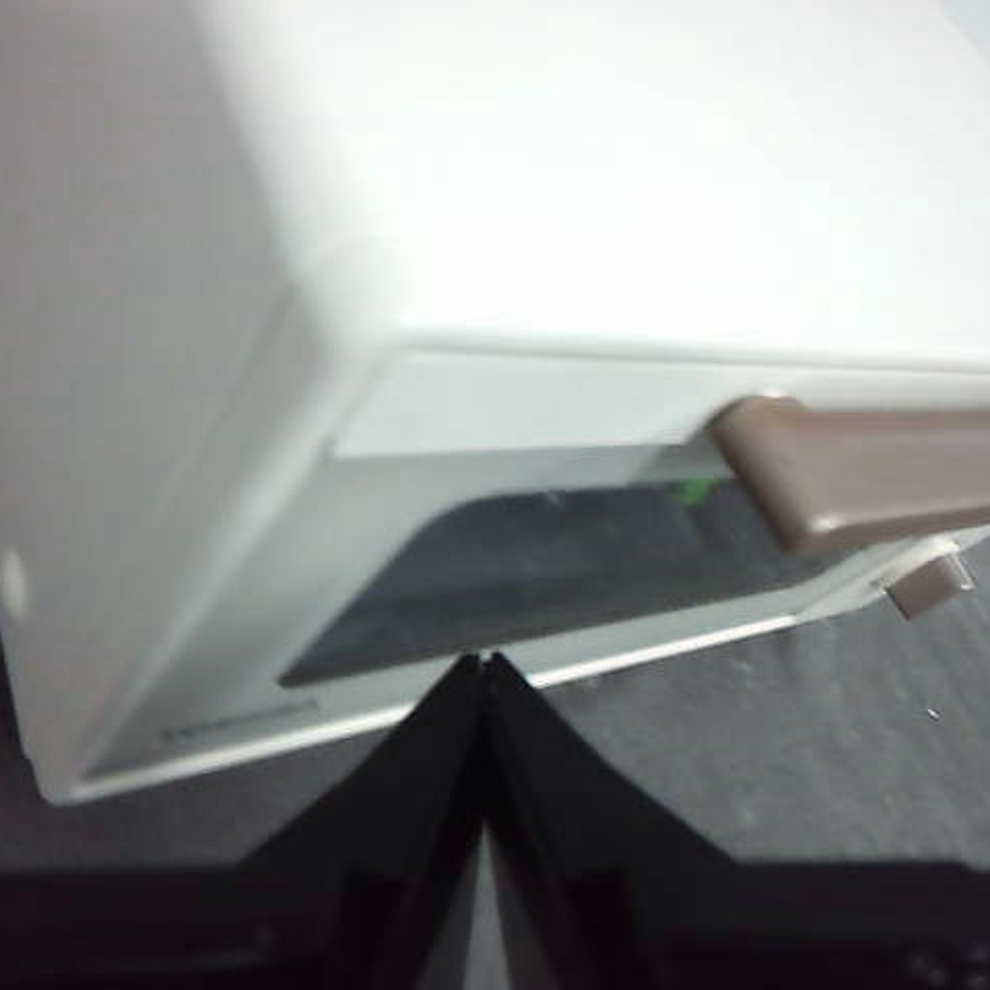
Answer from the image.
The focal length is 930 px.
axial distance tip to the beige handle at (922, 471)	5.7 centimetres
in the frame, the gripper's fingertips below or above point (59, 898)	above
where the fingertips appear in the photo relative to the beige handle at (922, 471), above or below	below
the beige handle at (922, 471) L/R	right
